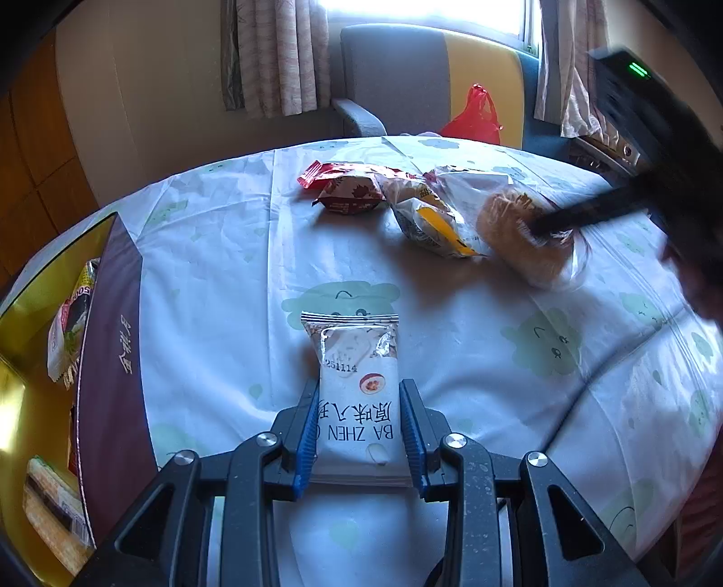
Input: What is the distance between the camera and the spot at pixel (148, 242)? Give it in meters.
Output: 0.215
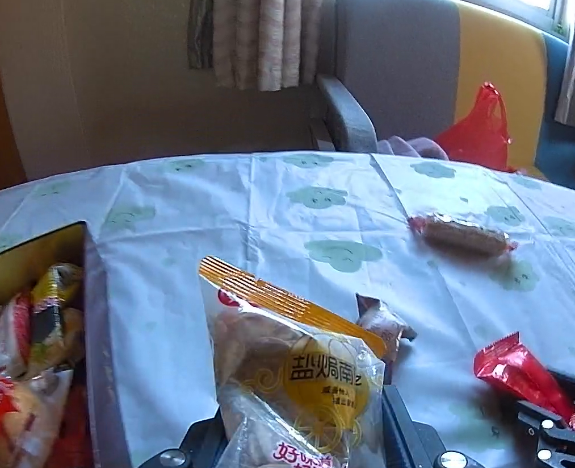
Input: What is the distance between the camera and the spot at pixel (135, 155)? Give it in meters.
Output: 1.413
